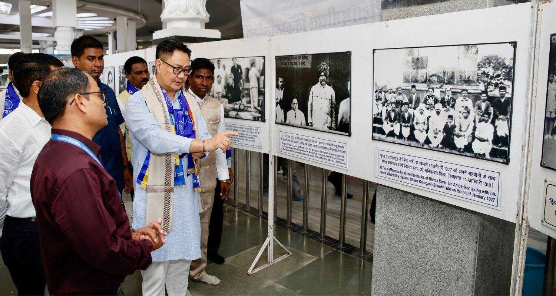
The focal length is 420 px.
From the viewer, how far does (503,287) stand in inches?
100

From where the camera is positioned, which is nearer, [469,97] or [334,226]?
[469,97]

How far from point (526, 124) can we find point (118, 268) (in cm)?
179

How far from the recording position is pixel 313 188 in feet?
21.8

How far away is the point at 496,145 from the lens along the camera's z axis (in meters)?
1.94

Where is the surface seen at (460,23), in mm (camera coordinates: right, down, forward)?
(879, -600, 2033)

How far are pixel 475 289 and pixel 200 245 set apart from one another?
6.04 ft

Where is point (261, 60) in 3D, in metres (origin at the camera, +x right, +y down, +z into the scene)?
(-0.13, -0.71, 3.43)

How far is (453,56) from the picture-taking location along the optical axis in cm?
206

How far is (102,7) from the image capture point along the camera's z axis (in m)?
14.5

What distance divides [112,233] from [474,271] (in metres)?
1.85

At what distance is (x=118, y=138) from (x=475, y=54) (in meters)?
2.80

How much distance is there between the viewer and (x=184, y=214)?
275 cm

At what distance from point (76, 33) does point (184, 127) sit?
11.0m

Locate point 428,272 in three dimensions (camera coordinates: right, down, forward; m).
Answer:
(0.89, 0.74, 2.51)

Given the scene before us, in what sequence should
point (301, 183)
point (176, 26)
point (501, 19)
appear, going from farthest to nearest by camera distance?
1. point (301, 183)
2. point (176, 26)
3. point (501, 19)

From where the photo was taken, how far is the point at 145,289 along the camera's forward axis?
2791 millimetres

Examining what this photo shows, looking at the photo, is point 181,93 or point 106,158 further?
point 106,158

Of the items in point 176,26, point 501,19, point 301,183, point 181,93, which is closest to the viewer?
point 501,19

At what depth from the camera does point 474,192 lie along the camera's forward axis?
2057 mm

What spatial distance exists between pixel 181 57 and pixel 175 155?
616mm

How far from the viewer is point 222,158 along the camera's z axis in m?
3.29

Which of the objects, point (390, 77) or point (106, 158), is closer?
point (390, 77)
